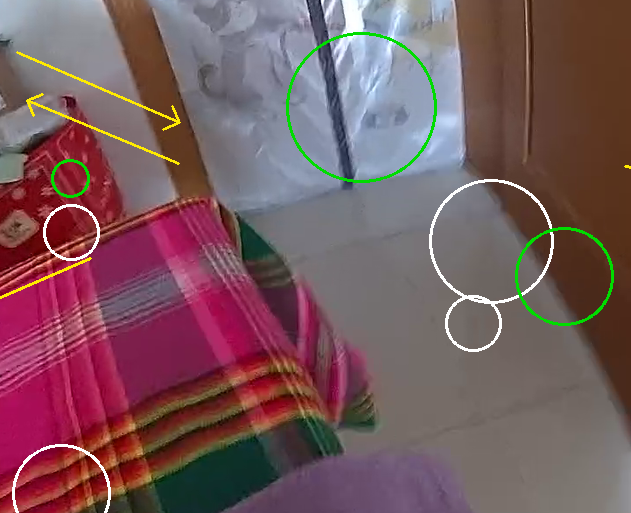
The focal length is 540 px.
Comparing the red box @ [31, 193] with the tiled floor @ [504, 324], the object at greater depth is the tiled floor.
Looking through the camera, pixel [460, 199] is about 150 centimetres away.
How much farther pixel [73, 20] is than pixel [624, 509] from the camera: 16 centimetres.
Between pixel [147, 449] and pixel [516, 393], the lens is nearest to pixel [147, 449].
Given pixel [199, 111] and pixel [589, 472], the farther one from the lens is pixel [199, 111].
